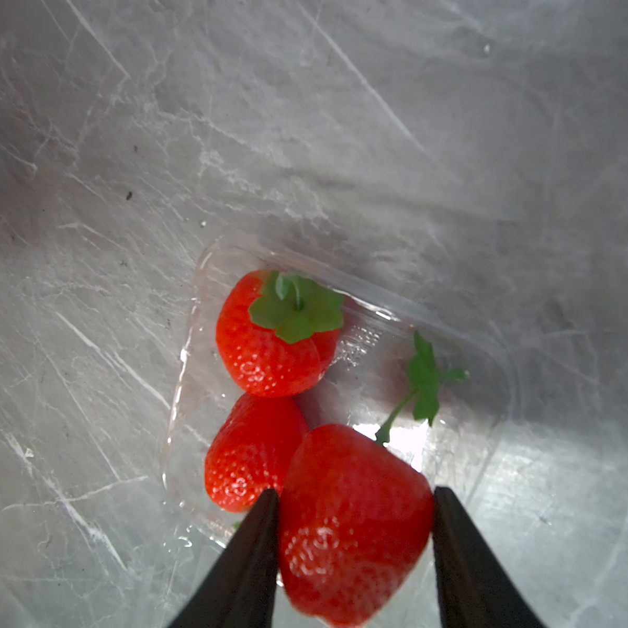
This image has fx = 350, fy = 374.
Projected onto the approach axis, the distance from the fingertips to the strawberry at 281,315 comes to 3cm.
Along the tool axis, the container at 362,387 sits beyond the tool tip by 4cm.
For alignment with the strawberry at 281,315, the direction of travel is left.
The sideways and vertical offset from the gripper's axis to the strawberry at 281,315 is 2cm left and 4cm up.
